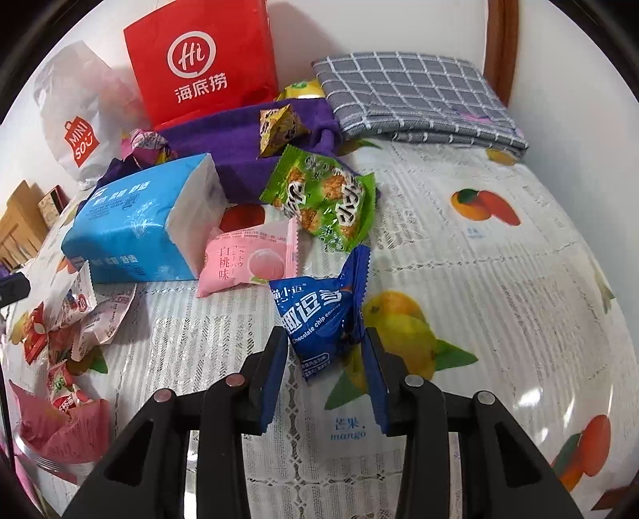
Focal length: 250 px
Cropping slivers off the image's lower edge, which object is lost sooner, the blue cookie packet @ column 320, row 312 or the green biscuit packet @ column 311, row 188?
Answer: the blue cookie packet
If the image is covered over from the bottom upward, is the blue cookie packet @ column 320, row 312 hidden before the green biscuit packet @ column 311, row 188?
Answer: yes
